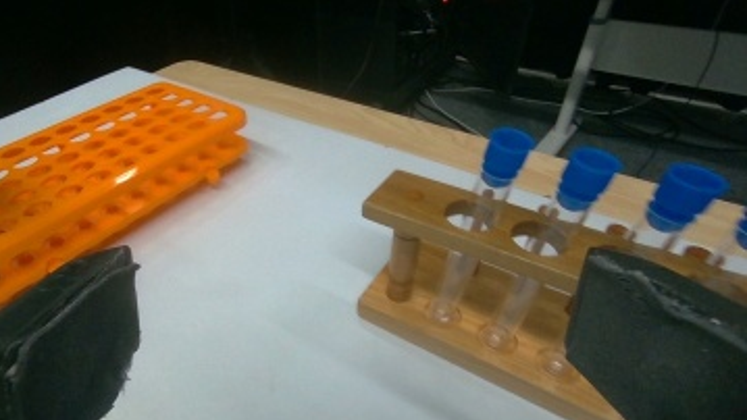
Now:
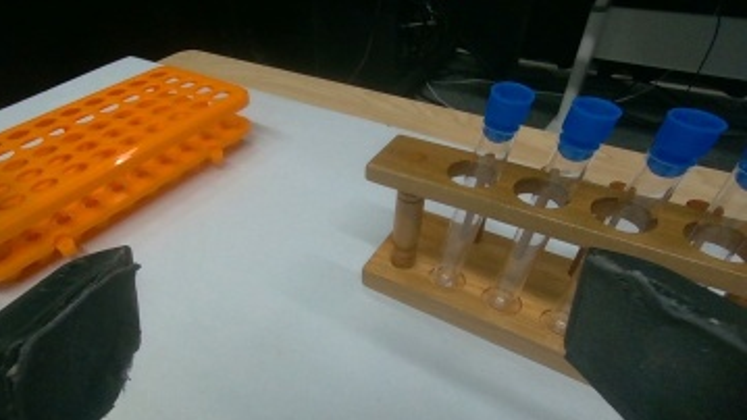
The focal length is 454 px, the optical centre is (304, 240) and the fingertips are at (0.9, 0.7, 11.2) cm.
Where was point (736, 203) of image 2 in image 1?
[735, 259]
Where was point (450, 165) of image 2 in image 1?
[447, 205]
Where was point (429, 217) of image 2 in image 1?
[427, 247]
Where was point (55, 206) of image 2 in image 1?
[49, 229]
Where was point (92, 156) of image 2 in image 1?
[88, 177]
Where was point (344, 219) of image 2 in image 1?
[340, 245]
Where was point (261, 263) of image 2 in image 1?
[255, 290]
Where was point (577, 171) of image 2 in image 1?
[576, 218]
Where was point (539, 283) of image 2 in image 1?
[537, 320]
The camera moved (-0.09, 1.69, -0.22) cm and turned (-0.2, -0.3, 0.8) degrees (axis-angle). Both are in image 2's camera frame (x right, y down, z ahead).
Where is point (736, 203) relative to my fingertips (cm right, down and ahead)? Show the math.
In image 1: (735, 259)
Lens distortion: small
Corrected for the turn = (735, 259) rotated by (0.2, 0.3, -0.8) degrees = (740, 251)
Disparity in y = 251 - 203 = 48 px
Pixels from centre = 251 - 240 = 11 px
Depth = (focal length · move down - pixels from centre · move ahead) / disparity = (454 · 1.69 - 11 · (-0.22)) / 48 = (767.26 - (-2.42)) / 48 = 769.68 / 48 = 16.0 cm
Right of the camera = (x - centre x) · depth / focal length = (736 - 304) · 16.0 / 454 = 15.2 cm
Down from the camera = (y - centre y) · depth / focal length = (203 - 240) · 16.0 / 454 = -1.3 cm
From the fingertips = (right, down, depth) - fingertips = (15.2, -1.3, 16.0) - (0.9, 0.7, 11.2) = (14.3, -2.0, 4.8) cm
Would the fingertips close on that exact spot? no
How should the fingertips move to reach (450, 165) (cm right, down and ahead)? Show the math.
In image 1: (447, 205)
Lens distortion: small
Corrected for the turn = (447, 205) rotated by (0.2, 0.3, -0.8) degrees = (449, 201)
Disparity in y = 201 - 165 = 36 px
Pixels from centre = 201 - 240 = -39 px
Depth = (focal length · move down - pixels from centre · move ahead) / disparity = (454 · 1.69 - (-39) · (-0.22)) / 36 = (767.26 - 8.58) / 36 = 758.68 / 36 = 21.1 cm
Right of the camera = (x - centre x) · depth / focal length = (450 - 304) · 21.1 / 454 = 6.8 cm
Down from the camera = (y - centre y) · depth / focal length = (165 - 240) · 21.1 / 454 = -3.5 cm
From the fingertips = (right, down, depth) - fingertips = (6.8, -3.5, 21.1) - (0.9, 0.7, 11.2) = (5.9, -4.2, 9.9) cm
Would the fingertips close on that exact spot? no
